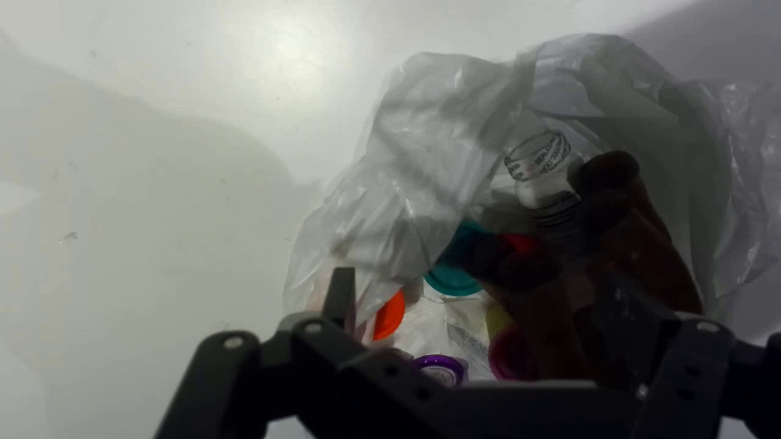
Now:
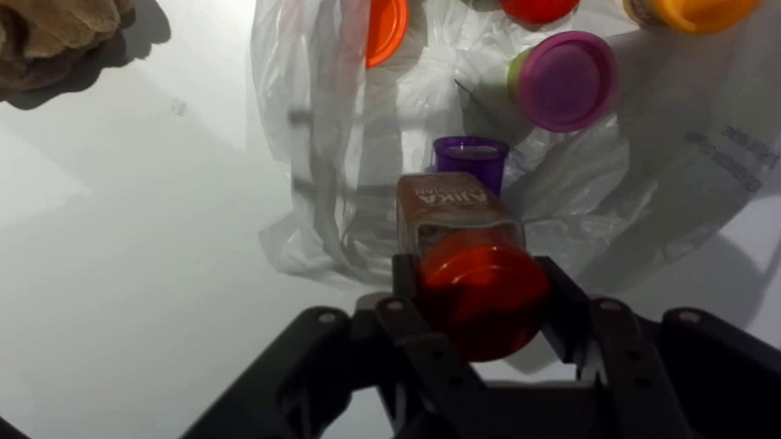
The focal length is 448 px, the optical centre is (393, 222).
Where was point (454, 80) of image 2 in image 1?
[443, 320]
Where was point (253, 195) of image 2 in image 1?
hidden
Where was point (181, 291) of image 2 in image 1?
out of view
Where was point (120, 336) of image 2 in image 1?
out of view
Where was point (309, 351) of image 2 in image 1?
on the gripper
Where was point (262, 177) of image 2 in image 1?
hidden
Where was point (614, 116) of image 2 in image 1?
hidden
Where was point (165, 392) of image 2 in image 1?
out of view
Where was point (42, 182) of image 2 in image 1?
[106, 372]
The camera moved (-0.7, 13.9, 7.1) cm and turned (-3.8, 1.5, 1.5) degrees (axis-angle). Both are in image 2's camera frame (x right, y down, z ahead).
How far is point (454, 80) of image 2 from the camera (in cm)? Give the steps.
Match in image 1: (443, 320)
Lens distortion: small
Without the rotation = (443, 320) rotated by (3.8, -1.5, -1.5) degrees = (433, 288)
Disparity in y = 288 - 80 = 208 px
Pixels from centre = 288 - 222 = 66 px
Depth = (focal length * move down - pixels from centre * move ahead) / disparity = (448 * 13.9 - 66 * 7.1) / 208 = (6227.2 - 468.6) / 208 = 5758.6 / 208 = 27.7 cm
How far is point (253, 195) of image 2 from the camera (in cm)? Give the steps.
Match in image 1: hidden, so can't triangulate
Depth by eye ≈ 31.5 cm
